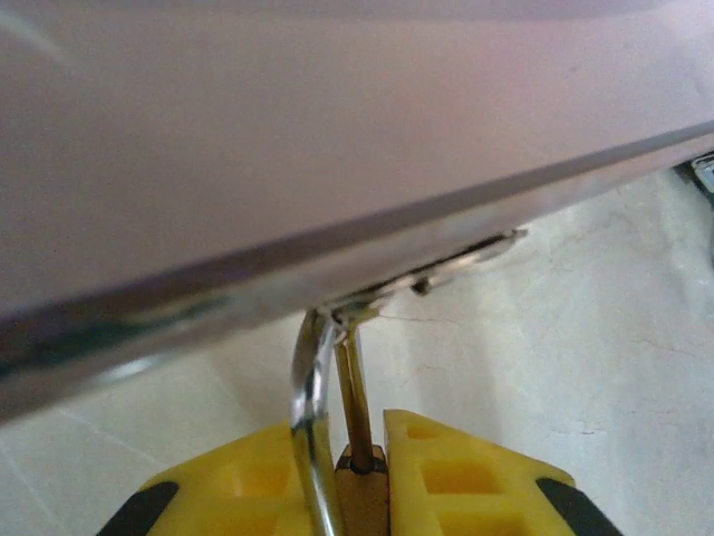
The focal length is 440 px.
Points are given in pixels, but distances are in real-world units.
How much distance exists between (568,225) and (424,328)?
92 millimetres

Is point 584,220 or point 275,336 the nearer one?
point 275,336

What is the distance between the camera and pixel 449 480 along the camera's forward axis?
0.231 ft

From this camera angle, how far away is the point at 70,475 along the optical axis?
86mm

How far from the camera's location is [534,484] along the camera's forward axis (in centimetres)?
6.2

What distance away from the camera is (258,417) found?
0.352ft

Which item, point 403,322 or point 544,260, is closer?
point 403,322

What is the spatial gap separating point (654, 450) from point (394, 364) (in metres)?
0.158

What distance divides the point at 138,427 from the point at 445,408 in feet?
0.291

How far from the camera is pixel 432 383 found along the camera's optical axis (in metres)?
0.137

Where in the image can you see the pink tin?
(280,145)

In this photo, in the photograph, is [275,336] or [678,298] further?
[678,298]

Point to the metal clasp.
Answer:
(446, 268)

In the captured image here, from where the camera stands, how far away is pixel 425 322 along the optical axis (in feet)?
0.454

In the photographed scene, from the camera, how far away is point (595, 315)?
0.188 m

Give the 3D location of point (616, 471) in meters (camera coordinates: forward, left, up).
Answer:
(0.184, -0.113, -0.086)

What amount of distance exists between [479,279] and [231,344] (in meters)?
0.089

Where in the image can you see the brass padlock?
(362,497)

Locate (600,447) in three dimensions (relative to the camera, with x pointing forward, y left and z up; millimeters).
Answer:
(180, -104, -74)

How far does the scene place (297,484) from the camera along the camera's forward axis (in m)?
0.063
